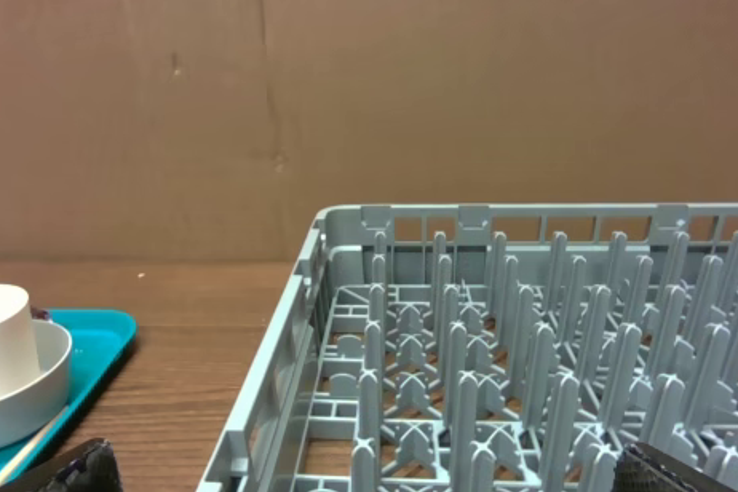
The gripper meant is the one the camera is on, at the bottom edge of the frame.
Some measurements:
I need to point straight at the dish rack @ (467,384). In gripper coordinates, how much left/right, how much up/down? right by 5.2 cm, down by 8.9 cm
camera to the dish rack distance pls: approximately 26.7 cm
